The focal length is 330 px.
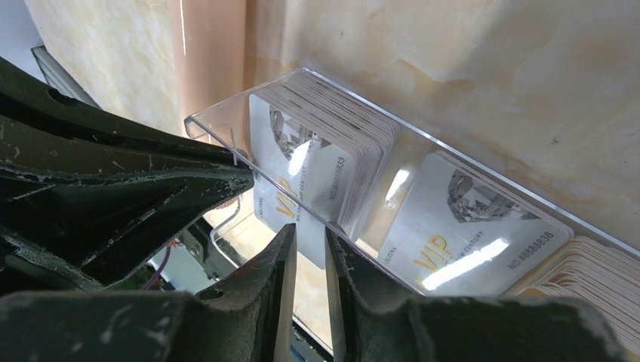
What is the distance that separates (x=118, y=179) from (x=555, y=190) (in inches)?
5.89

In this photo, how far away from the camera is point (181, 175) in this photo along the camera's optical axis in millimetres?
134

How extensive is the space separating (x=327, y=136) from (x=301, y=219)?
0.184ft

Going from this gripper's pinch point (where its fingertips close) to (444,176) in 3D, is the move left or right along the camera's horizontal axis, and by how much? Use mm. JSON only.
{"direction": "right", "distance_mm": 54}

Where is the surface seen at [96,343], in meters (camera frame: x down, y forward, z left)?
(0.015, 0.030, 0.021)

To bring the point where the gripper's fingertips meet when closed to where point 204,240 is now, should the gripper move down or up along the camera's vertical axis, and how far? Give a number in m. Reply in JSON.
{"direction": "down", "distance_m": 0.056}

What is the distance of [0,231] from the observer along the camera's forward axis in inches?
3.54

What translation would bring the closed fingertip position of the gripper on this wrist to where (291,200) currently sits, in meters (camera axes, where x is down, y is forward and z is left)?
(-0.012, 0.010, 0.010)

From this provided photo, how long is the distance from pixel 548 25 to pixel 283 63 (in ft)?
0.366

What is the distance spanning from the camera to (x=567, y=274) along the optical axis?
0.330 feet

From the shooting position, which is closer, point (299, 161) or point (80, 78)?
point (299, 161)

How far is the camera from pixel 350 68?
0.138 meters

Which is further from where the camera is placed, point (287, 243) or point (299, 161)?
point (299, 161)

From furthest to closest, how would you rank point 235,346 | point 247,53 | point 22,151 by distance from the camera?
point 247,53, point 22,151, point 235,346

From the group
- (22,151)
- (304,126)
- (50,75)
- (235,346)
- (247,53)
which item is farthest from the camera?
(50,75)

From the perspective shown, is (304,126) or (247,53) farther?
(247,53)

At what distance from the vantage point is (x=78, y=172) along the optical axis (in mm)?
100

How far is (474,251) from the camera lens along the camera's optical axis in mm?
137

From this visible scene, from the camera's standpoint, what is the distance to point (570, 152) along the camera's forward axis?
0.333 ft

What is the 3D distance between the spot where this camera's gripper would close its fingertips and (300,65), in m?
0.077

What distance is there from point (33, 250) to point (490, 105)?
0.156 m

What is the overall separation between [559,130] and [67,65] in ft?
1.779

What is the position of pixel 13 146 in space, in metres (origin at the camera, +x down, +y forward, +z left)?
(-0.010, 0.087, 0.083)

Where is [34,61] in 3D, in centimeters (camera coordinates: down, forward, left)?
(-19.3, 51.0, 45.2)

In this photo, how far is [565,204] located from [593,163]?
0.058ft

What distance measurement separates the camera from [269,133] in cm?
14.0

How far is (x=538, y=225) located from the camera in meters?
0.113
